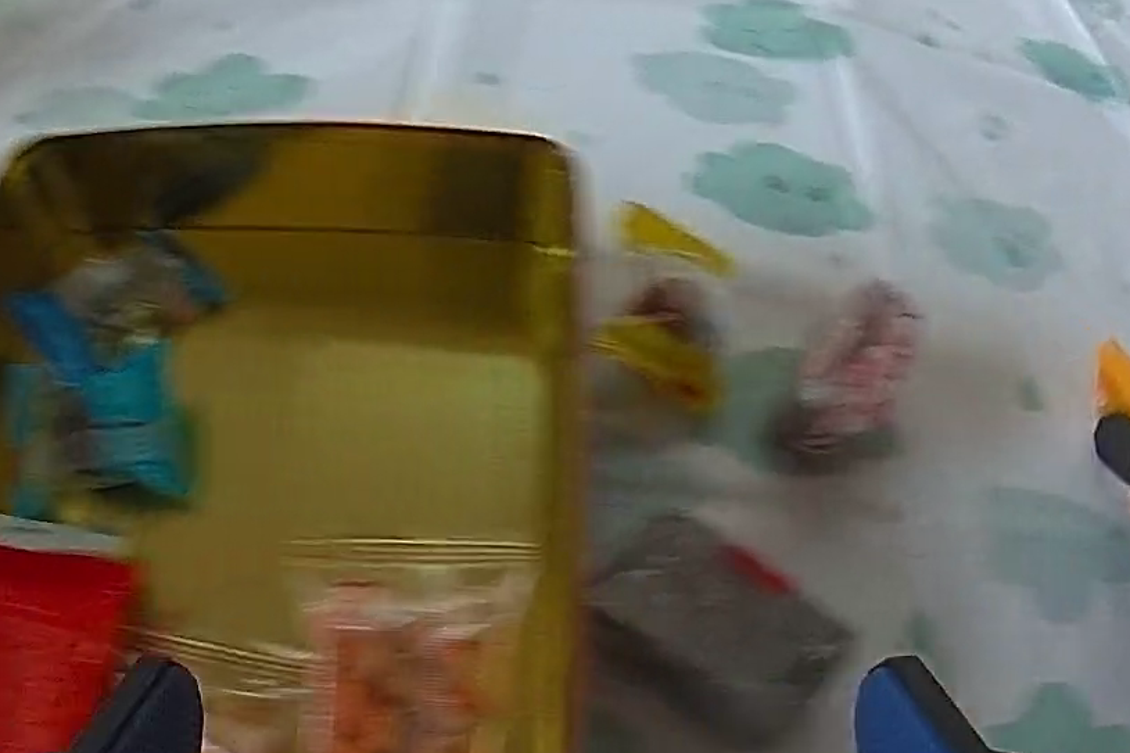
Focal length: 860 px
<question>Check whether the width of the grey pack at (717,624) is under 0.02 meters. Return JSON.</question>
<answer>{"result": false}</answer>
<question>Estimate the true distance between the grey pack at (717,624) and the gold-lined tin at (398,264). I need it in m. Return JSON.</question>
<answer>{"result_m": 0.149}</answer>
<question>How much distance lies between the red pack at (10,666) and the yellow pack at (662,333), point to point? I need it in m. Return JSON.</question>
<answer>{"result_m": 0.191}</answer>
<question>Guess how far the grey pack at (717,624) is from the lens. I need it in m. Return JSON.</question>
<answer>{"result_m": 0.194}</answer>
